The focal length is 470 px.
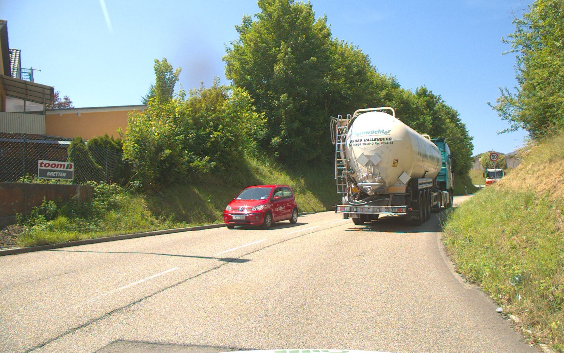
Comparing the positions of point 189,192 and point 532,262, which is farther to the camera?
point 189,192

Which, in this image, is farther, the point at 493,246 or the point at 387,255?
the point at 387,255

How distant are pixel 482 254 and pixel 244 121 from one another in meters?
19.8

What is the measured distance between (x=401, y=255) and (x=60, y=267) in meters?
6.99

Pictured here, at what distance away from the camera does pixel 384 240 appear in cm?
1305

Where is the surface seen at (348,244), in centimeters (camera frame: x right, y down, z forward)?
(161, 177, 1236)

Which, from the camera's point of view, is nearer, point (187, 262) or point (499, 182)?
point (187, 262)

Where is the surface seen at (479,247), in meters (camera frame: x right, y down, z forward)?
(3.56, 1.30, 8.77)

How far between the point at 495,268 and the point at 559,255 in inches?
48.2

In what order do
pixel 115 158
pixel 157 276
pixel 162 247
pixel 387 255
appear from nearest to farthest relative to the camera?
pixel 157 276 < pixel 387 255 < pixel 162 247 < pixel 115 158

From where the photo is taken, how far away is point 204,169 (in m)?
20.9

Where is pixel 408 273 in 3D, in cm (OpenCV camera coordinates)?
(214, 167, 835)

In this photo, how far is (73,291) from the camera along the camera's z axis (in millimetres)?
7044

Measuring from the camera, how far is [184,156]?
1942 centimetres

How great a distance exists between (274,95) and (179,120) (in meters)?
8.42

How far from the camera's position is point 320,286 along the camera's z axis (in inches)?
293

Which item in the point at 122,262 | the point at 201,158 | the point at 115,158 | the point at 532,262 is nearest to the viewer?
the point at 532,262

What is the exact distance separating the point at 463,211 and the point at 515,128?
14.6 feet

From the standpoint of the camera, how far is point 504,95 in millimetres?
17379

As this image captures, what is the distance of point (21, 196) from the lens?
42.1ft

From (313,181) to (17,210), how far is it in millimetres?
21354

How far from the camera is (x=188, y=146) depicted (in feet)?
71.6

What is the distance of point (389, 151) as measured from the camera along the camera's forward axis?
14.9 metres
